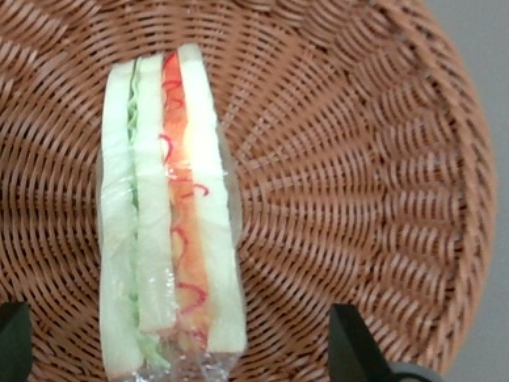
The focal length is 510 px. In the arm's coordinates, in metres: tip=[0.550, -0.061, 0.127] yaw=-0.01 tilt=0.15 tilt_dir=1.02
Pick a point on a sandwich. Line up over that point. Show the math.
Sandwich: pixel (168, 229)
Going straight down, the gripper lands at: (183, 307)
Error right in the image ≈ -0.004 m
Error up in the image ≈ 0.025 m
Image right, in the arm's axes = (cos(yaw), sin(yaw)) = (cos(-0.01), sin(-0.01)) = (1.000, -0.010)
Image up, in the arm's axes = (-sin(yaw), cos(yaw)) = (0.010, 1.000)
Move = error right × image right + error up × image up = -0.004 × (1.000, -0.010) + 0.025 × (0.010, 1.000) = (-0.004, 0.025) m
New position = tip + move = (0.550, -0.061) + (-0.004, 0.025) = (0.546, -0.036) m
Distance to move = √((-0.004)² + 0.025²) = 0.025 m
Lined up before the move (within 0.02 m)? 0.025 ≥ 0.02, so no
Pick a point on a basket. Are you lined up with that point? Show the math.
Basket: pixel (377, 91)
Going straight down, the gripper lands at: (183, 307)
Error right in the image ≈ 0.105 m
Error up in the image ≈ 0.079 m
Image right, in the arm's axes = (cos(yaw), sin(yaw)) = (cos(-0.01), sin(-0.01)) = (1.000, -0.010)
Image up, in the arm's axes = (-sin(yaw), cos(yaw)) = (0.010, 1.000)
Move = error right × image right + error up × image up = 0.105 × (1.000, -0.010) + 0.079 × (0.010, 1.000) = (0.106, 0.078) m
New position = tip + move = (0.550, -0.061) + (0.106, 0.078) = (0.656, 0.017) m
Distance to move = √(0.106² + 0.078²) = 0.132 m
Lined up (within 0.02 m)? 0.132 ≥ 0.02, so no
